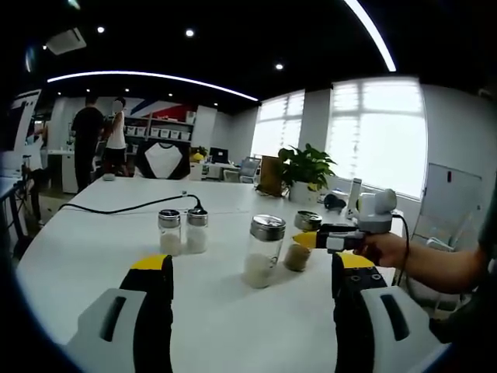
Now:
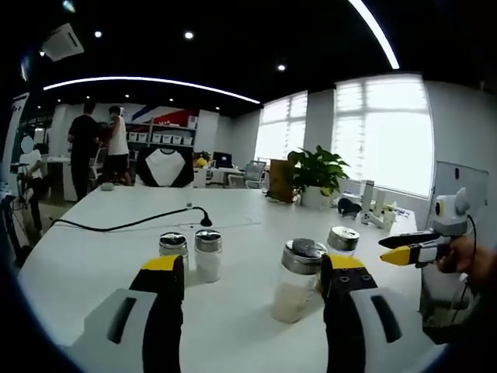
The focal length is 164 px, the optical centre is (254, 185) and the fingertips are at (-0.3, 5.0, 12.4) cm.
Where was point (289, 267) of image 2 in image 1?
[255, 235]
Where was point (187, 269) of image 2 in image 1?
[179, 242]
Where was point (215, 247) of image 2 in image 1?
[203, 222]
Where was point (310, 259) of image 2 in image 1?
[270, 227]
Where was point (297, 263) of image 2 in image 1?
[261, 230]
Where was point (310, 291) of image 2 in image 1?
[272, 258]
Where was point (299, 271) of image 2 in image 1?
[263, 238]
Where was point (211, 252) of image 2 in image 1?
[200, 227]
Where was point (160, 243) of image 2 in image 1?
[159, 215]
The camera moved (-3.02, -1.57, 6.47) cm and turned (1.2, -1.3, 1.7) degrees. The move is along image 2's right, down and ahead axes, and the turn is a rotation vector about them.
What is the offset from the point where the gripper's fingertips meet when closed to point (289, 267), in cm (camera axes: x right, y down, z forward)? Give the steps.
Match in image 1: (255, 235)
Lens distortion: too large to triangulate
Depth by eye ≈ 16.0 cm
Right of the camera ≈ 3.9 cm
Down from the camera ≈ 9.1 cm
Offset = (right, down, depth) − fingertips = (3.9, 9.1, 16.0) − (-0.3, 5.0, 12.4) = (4.2, 4.1, 3.6) cm
Between the fingers? no
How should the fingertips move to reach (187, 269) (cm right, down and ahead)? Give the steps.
Match in image 1: (179, 242)
Lens distortion: too large to triangulate
Depth by eye ≈ 21.9 cm
Right of the camera ≈ -10.6 cm
Down from the camera ≈ 13.4 cm
Offset = (right, down, depth) − fingertips = (-10.6, 13.4, 21.9) − (-0.3, 5.0, 12.4) = (-10.3, 8.4, 9.5) cm
Between the fingers? no
